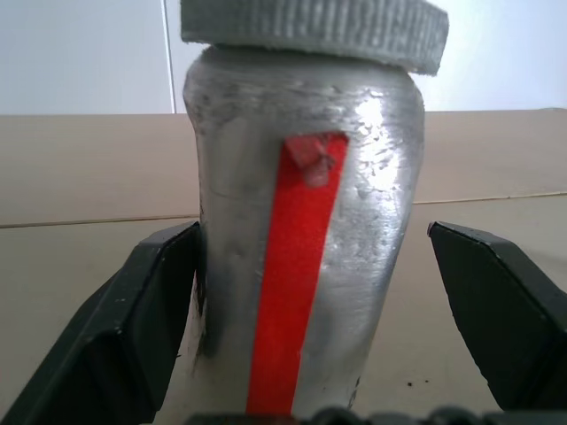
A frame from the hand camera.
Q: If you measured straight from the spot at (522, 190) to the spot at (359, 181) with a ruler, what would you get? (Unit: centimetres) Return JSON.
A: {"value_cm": 27.5}
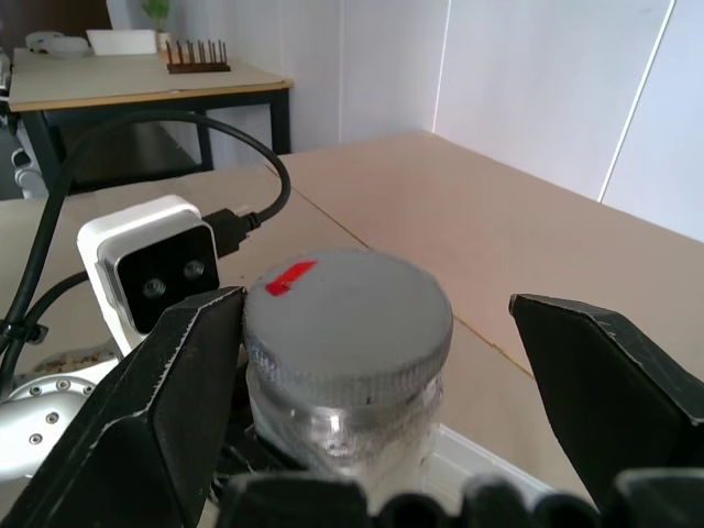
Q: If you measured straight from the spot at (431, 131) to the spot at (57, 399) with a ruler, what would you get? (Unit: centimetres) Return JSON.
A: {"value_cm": 84.3}
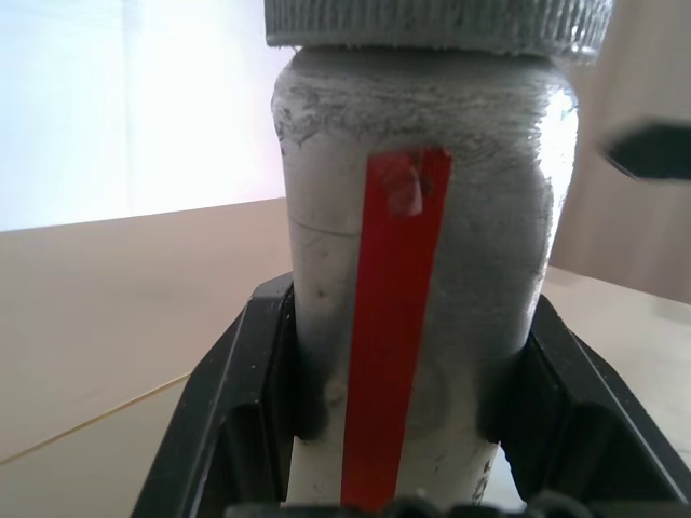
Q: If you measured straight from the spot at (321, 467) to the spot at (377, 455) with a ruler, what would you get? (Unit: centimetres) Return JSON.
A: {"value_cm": 1.2}
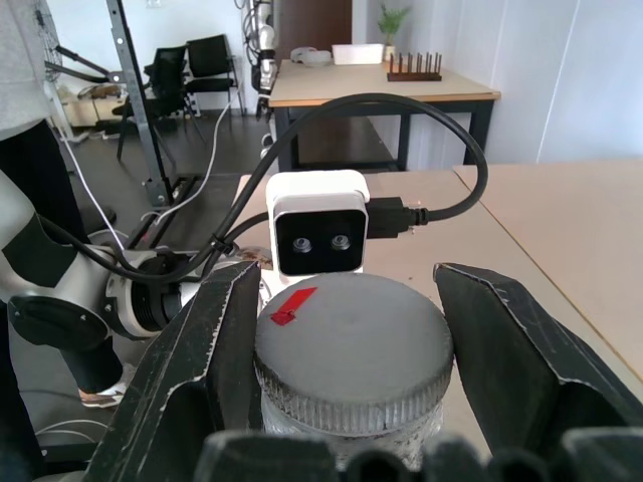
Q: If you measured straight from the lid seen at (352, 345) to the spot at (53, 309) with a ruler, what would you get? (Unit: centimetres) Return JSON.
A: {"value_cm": 26.5}
